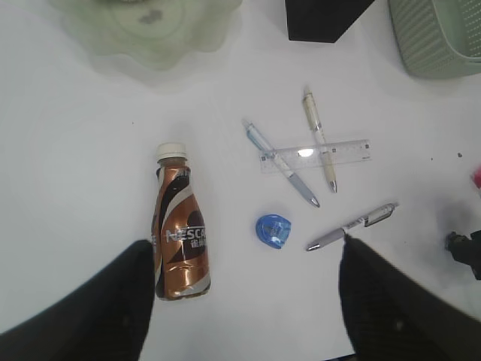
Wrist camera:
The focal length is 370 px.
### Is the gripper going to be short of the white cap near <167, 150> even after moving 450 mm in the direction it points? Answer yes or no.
no

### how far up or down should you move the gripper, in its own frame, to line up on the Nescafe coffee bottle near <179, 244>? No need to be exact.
down by 134 mm

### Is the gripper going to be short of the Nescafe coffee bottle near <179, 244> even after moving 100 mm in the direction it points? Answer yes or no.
yes

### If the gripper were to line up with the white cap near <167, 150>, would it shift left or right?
left

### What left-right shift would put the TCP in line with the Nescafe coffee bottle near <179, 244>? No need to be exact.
left by 66 mm

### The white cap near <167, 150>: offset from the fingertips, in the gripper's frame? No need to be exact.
left by 84 mm, then down by 54 mm, then forward by 281 mm

